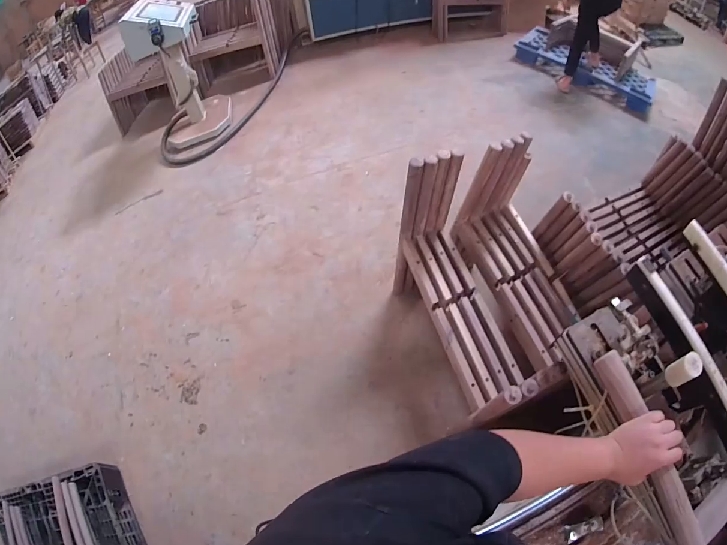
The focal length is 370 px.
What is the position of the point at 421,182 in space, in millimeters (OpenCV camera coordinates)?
(158, -245, 984)

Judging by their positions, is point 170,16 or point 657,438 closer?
point 657,438

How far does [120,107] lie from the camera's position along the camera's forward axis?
219.9cm

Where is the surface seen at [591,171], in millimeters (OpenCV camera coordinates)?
(1250, -546, 1700)

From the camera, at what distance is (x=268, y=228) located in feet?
5.733

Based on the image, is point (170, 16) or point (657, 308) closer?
point (657, 308)

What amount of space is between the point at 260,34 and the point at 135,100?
1.180 meters

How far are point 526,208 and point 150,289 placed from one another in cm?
195.2

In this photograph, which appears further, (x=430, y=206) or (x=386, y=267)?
(x=386, y=267)

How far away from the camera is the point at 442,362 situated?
4.543ft

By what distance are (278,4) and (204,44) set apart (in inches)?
28.02

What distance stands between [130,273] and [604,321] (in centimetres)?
200.1

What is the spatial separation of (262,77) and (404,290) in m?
2.419

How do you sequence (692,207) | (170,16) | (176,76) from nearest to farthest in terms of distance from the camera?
(692,207) < (170,16) < (176,76)

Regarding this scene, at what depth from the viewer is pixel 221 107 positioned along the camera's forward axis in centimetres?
221.1

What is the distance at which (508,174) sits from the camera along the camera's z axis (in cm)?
106.1

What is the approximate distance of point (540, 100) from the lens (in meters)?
2.090

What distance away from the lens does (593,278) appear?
931mm

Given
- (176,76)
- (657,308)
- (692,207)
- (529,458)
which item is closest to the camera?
(529,458)

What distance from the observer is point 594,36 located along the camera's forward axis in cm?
198.2

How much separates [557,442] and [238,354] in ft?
4.429

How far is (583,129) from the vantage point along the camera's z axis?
181.8cm

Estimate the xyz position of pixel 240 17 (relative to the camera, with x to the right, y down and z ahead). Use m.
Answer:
(-1.070, -2.010, 2.352)
